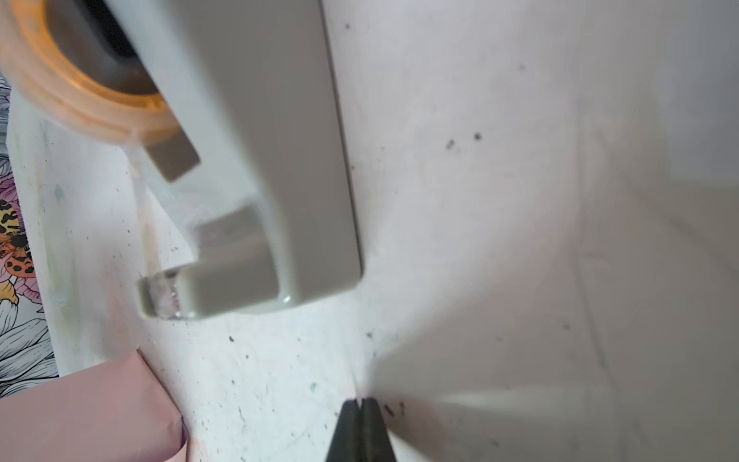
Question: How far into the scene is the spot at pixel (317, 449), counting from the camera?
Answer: 11.8 cm or so.

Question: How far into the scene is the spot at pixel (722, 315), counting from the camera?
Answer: 5.1 cm or so.

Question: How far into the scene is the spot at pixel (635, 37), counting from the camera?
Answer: 5.2 cm or so.

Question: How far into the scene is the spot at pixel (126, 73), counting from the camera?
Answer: 6.6 cm or so.

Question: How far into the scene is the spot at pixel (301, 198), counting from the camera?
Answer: 7.5 cm or so.

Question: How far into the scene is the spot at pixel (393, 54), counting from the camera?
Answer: 7.5 cm or so.

